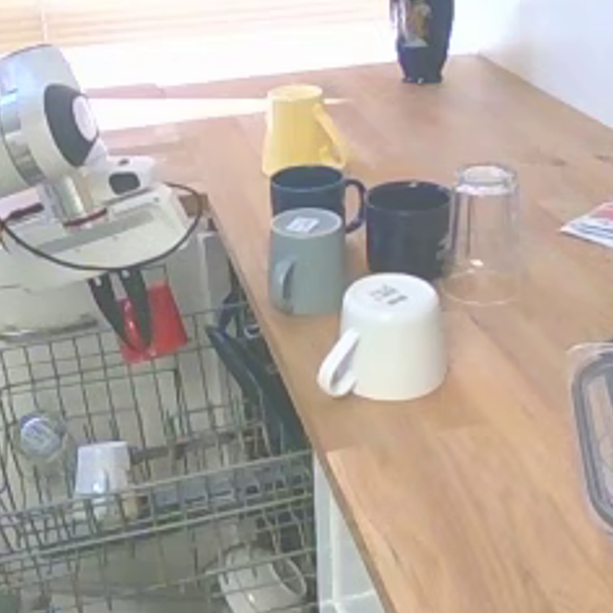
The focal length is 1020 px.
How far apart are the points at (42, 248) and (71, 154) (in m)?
0.178
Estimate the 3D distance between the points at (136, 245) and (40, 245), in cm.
10.8
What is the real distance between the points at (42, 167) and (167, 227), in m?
0.173
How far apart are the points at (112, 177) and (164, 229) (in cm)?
8.1
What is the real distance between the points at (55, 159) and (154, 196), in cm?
14.1
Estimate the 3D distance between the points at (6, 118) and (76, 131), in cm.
6.7
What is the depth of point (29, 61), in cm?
103.8
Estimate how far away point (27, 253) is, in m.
1.128
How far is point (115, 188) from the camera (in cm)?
108.4
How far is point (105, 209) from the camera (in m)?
1.109
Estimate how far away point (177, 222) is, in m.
1.105
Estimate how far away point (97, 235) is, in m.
1.118
